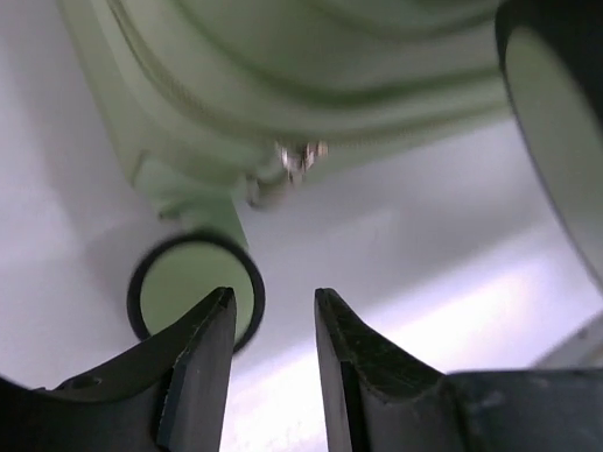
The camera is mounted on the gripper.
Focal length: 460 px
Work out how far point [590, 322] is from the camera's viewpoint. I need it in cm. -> I'd say 35.7 centimetres.
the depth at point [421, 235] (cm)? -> 29.8 centimetres.
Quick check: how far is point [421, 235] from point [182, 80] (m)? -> Close to 0.219 metres.
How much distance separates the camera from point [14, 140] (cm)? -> I'd say 20.3 centimetres.
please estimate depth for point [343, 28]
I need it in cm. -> About 8.8 centimetres from the camera.
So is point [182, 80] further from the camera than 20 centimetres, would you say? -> No
